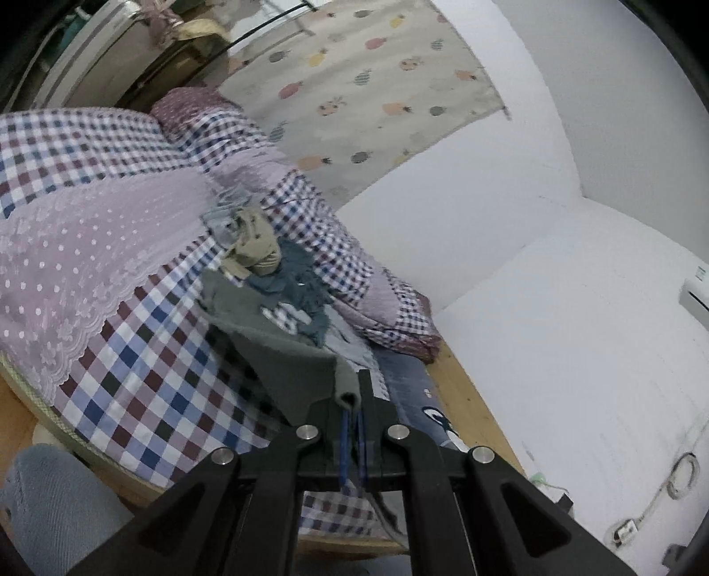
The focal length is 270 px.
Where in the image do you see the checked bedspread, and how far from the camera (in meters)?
[146,377], 0.287 meters

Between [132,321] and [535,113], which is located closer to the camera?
[132,321]

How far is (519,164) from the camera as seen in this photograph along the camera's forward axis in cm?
149.8

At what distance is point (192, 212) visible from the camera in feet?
2.077

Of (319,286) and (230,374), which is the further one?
(319,286)

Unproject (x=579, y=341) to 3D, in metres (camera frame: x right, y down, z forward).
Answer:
(1.338, 0.199, 1.149)

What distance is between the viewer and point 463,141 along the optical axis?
1397mm

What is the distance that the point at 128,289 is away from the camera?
1.027 feet

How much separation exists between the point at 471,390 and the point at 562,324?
723mm

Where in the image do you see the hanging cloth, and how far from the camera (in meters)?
(377,89), 1.182 meters

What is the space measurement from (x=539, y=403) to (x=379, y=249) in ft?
4.344

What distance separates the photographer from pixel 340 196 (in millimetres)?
1504

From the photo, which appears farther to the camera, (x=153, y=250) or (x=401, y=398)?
(x=401, y=398)

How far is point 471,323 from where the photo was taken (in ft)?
5.807

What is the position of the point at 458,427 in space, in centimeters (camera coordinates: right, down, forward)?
(57.7, 62.9, 125.1)

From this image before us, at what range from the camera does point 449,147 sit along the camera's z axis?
141.4 cm

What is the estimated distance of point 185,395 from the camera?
32.9 centimetres

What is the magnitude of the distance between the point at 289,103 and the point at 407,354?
1589 mm

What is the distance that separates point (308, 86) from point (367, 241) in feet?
3.357
